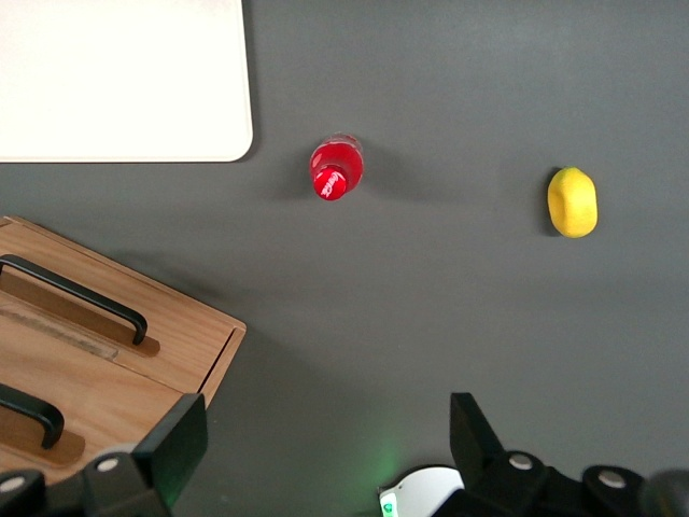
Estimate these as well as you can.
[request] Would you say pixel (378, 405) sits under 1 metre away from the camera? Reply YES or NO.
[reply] YES
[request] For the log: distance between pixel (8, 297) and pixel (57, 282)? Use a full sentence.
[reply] Between pixel (8, 297) and pixel (57, 282), the distance is 0.045 metres.
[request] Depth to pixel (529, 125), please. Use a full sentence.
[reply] Pixel (529, 125) has a depth from the camera of 0.480 metres.
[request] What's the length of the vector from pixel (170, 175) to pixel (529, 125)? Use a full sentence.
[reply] Measured in 3D, the distance from pixel (170, 175) to pixel (529, 125) is 0.432 metres.
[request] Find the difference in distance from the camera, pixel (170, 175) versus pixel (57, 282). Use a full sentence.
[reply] Along the optical axis, pixel (170, 175) is offset behind pixel (57, 282) by 0.086 metres.
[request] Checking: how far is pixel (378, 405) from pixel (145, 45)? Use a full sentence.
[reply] The vector from pixel (378, 405) to pixel (145, 45) has a length of 0.559 metres.
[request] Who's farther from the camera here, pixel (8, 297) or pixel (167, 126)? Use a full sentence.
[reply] In this photo, of pixel (8, 297) and pixel (167, 126), the more distant one is pixel (167, 126).
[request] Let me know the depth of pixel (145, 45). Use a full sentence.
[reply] The camera sees pixel (145, 45) at a depth of 0.452 metres.
